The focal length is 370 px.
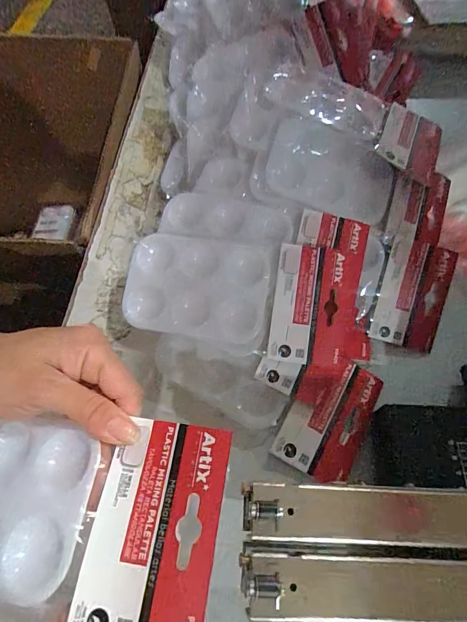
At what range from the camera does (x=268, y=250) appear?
0.315 metres

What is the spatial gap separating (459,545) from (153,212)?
0.383 meters

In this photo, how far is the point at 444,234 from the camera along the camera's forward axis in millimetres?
391

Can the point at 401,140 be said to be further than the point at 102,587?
Yes

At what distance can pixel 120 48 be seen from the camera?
569 mm

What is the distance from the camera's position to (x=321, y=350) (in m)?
0.311

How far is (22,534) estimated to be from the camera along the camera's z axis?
0.653ft

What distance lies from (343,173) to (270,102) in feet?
0.348

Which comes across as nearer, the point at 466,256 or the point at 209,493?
the point at 209,493

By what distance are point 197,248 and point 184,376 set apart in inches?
4.42

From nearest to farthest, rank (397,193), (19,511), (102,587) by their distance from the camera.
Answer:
1. (102,587)
2. (19,511)
3. (397,193)

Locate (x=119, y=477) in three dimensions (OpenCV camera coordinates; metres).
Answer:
(-0.062, 0.090, 0.205)

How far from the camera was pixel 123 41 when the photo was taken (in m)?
0.573

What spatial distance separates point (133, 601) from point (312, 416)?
0.178 meters

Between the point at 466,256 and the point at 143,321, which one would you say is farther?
the point at 466,256

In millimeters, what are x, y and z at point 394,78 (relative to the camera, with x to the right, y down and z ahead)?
(240, -347, 526)

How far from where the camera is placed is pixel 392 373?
0.344m

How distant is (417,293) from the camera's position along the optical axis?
0.342 meters

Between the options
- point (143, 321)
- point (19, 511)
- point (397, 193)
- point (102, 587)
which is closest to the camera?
point (102, 587)

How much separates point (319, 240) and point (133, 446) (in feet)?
0.737

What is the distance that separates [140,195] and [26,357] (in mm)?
277

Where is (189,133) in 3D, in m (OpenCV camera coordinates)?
(-0.050, -0.199, 0.404)

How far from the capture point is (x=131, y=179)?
1.439 ft
